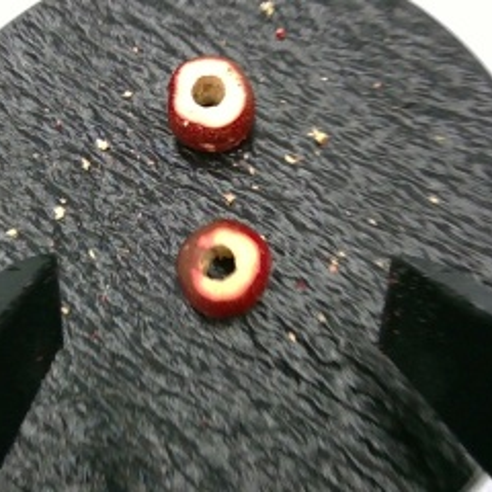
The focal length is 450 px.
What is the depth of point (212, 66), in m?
0.143
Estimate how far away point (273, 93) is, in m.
0.158
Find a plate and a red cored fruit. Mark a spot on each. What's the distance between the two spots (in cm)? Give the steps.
Plate: at (257, 402), depth ≈ 13.2 cm
Red cored fruit: at (210, 95), depth ≈ 15.1 cm
Offset in the image plane ≈ 9.9 cm
Depth offset = 15.1 - 13.2 = 1.9 cm
Total distance = √(offset in the image plane² + depth offset²) = √(9.9² + 1.9²) = 10.1 cm
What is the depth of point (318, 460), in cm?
12.3
